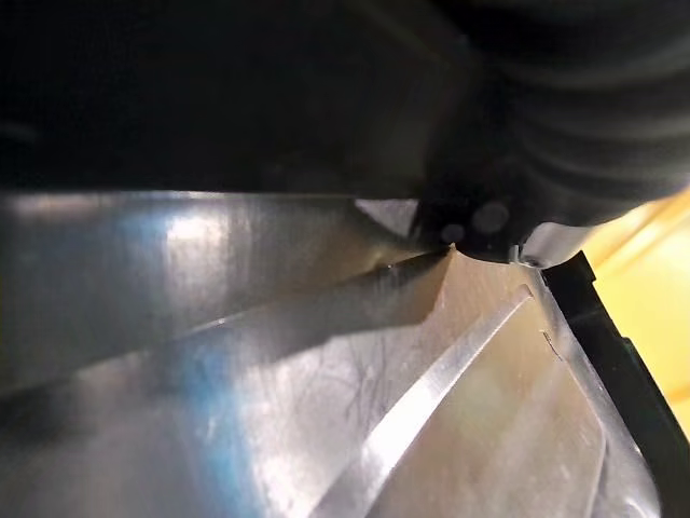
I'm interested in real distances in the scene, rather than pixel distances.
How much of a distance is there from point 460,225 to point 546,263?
0.85 inches

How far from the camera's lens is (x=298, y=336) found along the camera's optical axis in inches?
2.04

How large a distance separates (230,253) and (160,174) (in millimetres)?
13

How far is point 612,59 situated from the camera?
3.0 cm

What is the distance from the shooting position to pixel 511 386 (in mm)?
96

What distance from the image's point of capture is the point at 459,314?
85 millimetres

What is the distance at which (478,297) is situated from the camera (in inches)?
3.72

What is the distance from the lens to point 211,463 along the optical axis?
0.04 meters

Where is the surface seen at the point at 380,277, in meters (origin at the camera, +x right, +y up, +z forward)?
(0.006, -0.002, 0.066)

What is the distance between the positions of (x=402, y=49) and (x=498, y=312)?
0.09 meters

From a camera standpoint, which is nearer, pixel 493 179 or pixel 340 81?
pixel 340 81

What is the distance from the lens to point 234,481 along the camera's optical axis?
3.7cm

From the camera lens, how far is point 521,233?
6.5cm

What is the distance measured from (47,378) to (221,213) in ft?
0.08

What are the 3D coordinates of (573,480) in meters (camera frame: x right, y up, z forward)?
(0.073, -0.070, 0.104)

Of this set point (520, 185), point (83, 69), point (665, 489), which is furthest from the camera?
point (665, 489)

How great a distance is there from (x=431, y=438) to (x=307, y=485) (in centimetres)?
3.1

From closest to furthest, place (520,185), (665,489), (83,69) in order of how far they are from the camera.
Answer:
(83,69)
(520,185)
(665,489)

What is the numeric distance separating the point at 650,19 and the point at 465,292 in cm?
6.5

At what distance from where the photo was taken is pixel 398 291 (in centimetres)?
6.9

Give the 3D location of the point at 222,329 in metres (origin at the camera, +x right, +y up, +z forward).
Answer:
(-0.018, -0.009, 0.046)

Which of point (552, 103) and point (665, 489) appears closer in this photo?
point (552, 103)

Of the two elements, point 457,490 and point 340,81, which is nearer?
point 340,81
